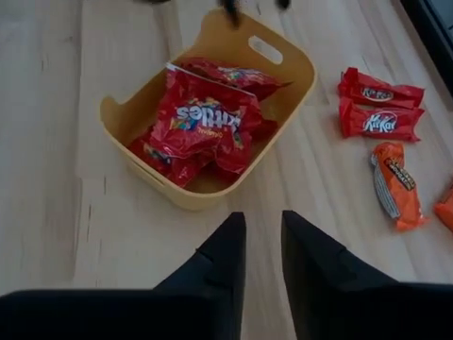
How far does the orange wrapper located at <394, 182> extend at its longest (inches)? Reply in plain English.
At its longest, the orange wrapper located at <394, 182> measures roughly 3.0 inches.

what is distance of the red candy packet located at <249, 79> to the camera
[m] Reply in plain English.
From the lens, the red candy packet located at <249, 79> is about 0.226 metres away.

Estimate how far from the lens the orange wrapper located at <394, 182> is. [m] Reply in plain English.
Relative to the camera, the orange wrapper located at <394, 182> sits at a depth of 0.256 metres.

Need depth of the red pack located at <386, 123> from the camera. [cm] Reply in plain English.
In camera coordinates, the red pack located at <386, 123> has a depth of 28.9 centimetres.

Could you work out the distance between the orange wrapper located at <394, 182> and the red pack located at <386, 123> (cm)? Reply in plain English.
The estimated distance from the red pack located at <386, 123> to the orange wrapper located at <394, 182> is 6.5 centimetres.

